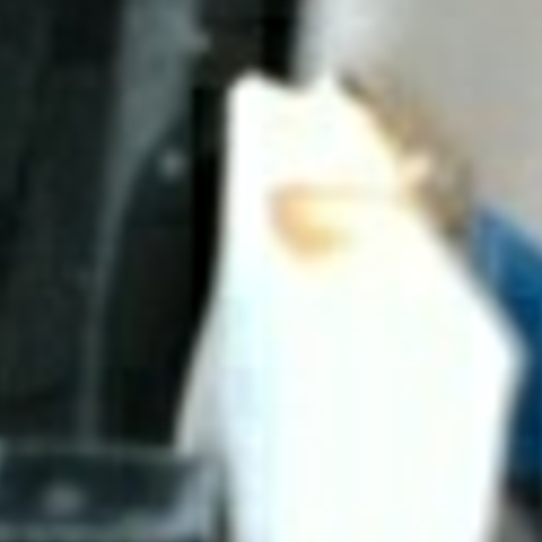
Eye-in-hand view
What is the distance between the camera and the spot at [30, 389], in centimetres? 34.7
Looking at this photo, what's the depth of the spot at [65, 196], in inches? 12.6
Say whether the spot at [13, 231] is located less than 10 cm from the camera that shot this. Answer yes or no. No
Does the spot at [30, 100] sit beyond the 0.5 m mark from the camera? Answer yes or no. No
